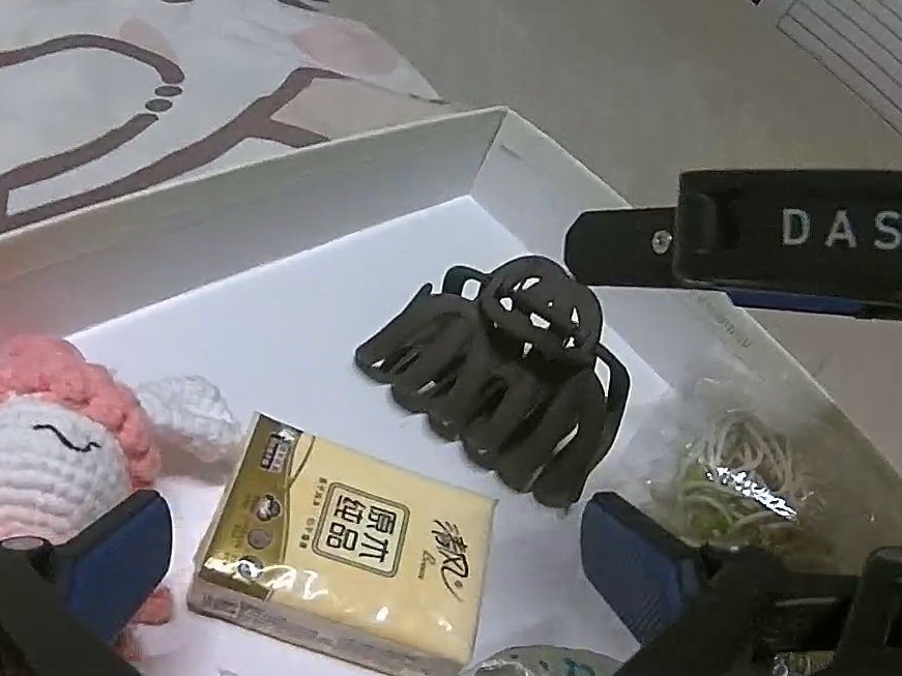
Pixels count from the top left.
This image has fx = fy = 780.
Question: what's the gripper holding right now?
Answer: Nothing, the jaws are apart.

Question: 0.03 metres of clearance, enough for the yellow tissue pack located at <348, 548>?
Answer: no

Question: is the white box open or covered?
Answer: It's open, with no lid on it.

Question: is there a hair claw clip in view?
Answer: Yes, there's a dark claw clip.

